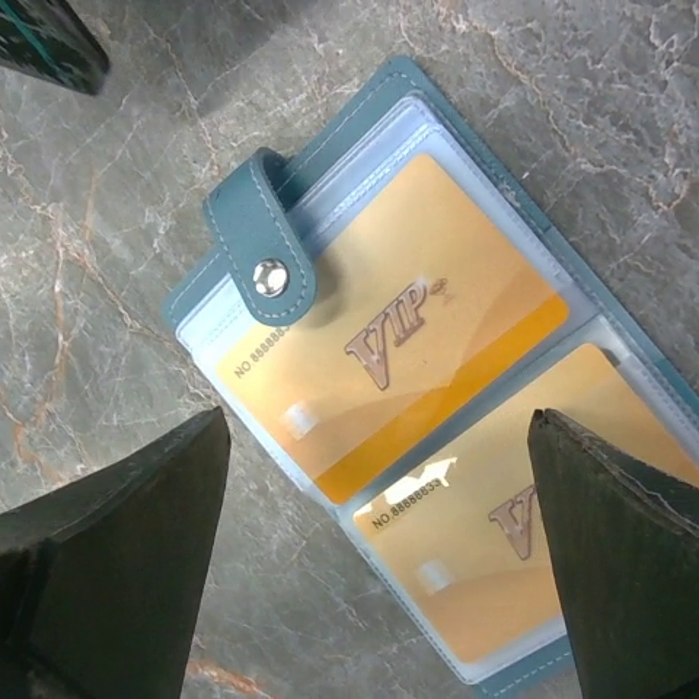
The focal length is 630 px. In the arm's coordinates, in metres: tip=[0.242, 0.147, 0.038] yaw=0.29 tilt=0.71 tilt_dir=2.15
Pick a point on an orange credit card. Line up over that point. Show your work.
Orange credit card: at (436, 306)
Going straight down, the gripper lands at: (395, 399)
Error right in the picture ≈ 0.011 m
Error up in the picture ≈ 0.026 m
Picture right, in the arm's axes = (cos(yaw), sin(yaw)) = (cos(0.29), sin(0.29)) = (0.958, 0.286)
Picture up, in the arm's axes = (-sin(yaw), cos(yaw)) = (-0.286, 0.958)
Move = error right * picture right + error up * picture up = 0.011 * (0.958, 0.286) + 0.026 * (-0.286, 0.958) = (0.003, 0.028) m
New position = tip + move = (0.242, 0.147) + (0.003, 0.028) = (0.245, 0.175) m
Length of the move = sqrt(0.003^2 + 0.028^2) = 0.028 m
Lined up to begin with (within 0.02 m)? 0.028 >= 0.02, so no
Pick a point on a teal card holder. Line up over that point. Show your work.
Teal card holder: at (265, 232)
Going straight down, the gripper lands at: (395, 399)
Error right in the picture ≈ -0.031 m
Error up in the picture ≈ 0.044 m
Picture right, in the arm's axes = (cos(yaw), sin(yaw)) = (cos(0.29), sin(0.29)) = (0.958, 0.286)
Picture up, in the arm's axes = (-sin(yaw), cos(yaw)) = (-0.286, 0.958)
Move = error right * picture right + error up * picture up = -0.031 * (0.958, 0.286) + 0.044 * (-0.286, 0.958) = (-0.042, 0.033) m
New position = tip + move = (0.242, 0.147) + (-0.042, 0.033) = (0.200, 0.180) m
Length of the move = sqrt((-0.042)^2 + 0.033^2) = 0.053 m
Lined up to begin with (within 0.02 m)? 0.053 >= 0.02, so no
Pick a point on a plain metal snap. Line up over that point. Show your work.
Plain metal snap: at (270, 270)
Going straight down, the gripper lands at: (395, 399)
Error right in the picture ≈ -0.029 m
Error up in the picture ≈ 0.035 m
Picture right, in the arm's axes = (cos(yaw), sin(yaw)) = (cos(0.29), sin(0.29)) = (0.958, 0.286)
Picture up, in the arm's axes = (-sin(yaw), cos(yaw)) = (-0.286, 0.958)
Move = error right * picture right + error up * picture up = -0.029 * (0.958, 0.286) + 0.035 * (-0.286, 0.958) = (-0.038, 0.025) m
New position = tip + move = (0.242, 0.147) + (-0.038, 0.025) = (0.204, 0.172) m
Length of the move = sqrt((-0.038)^2 + 0.025^2) = 0.045 m
Lined up to begin with (within 0.02 m)? 0.045 >= 0.02, so no
